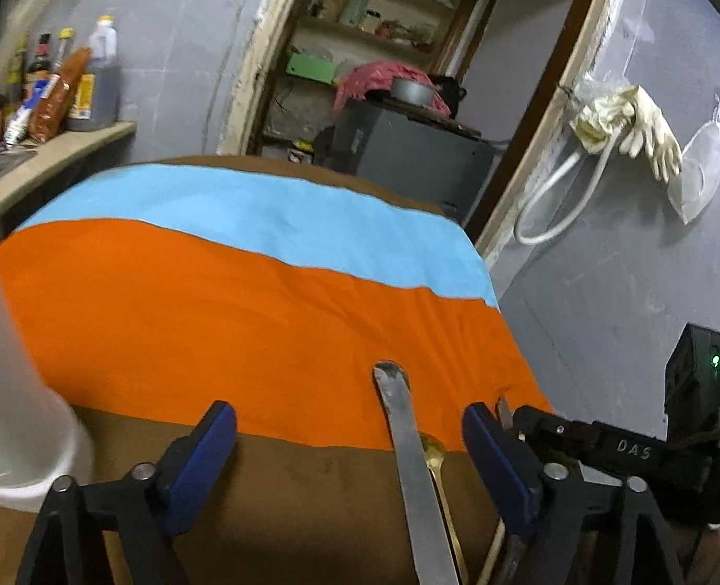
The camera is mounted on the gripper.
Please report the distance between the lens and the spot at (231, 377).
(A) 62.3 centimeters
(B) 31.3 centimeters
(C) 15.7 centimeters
C
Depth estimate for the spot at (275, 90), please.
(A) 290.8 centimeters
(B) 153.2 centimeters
B
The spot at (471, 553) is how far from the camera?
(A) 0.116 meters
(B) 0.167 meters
A
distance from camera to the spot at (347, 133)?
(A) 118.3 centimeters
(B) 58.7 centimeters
A
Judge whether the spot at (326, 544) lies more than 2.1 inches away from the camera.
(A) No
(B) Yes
B
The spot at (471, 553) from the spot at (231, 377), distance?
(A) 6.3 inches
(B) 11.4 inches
A
